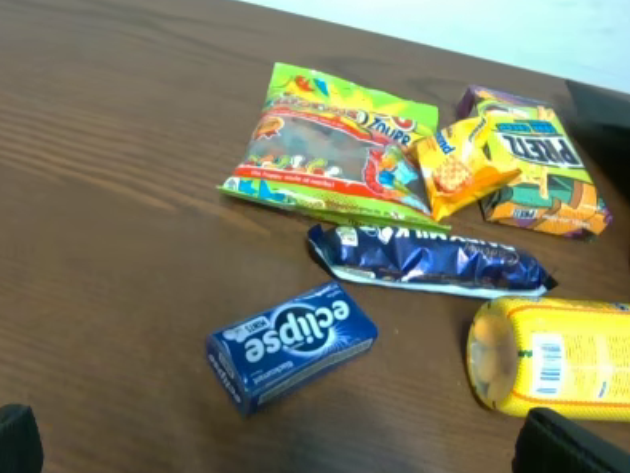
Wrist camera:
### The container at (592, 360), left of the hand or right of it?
Right

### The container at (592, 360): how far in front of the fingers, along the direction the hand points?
113 mm

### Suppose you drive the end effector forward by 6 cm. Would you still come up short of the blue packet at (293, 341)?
Yes

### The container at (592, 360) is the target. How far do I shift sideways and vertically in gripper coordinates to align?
Right 141 mm; down 71 mm

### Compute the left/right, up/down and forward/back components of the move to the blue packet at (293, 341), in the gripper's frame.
Right 10 mm; down 75 mm; forward 133 mm

